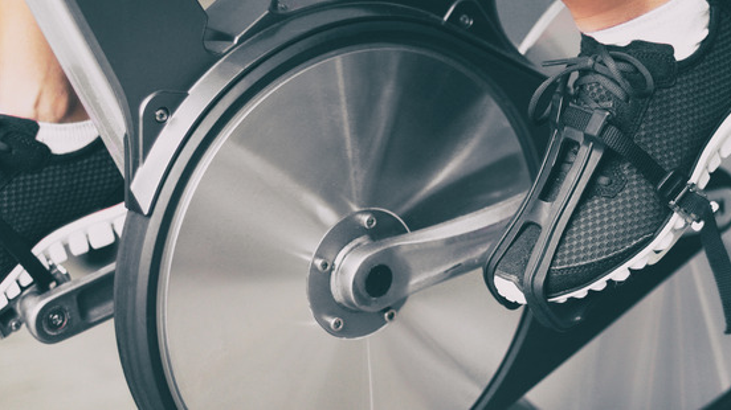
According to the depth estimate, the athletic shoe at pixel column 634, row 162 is 34.1 in from the camera.
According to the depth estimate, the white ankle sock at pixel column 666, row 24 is 34.8 in from the camera.
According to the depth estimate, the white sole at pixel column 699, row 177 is 35.6 in from the camera.
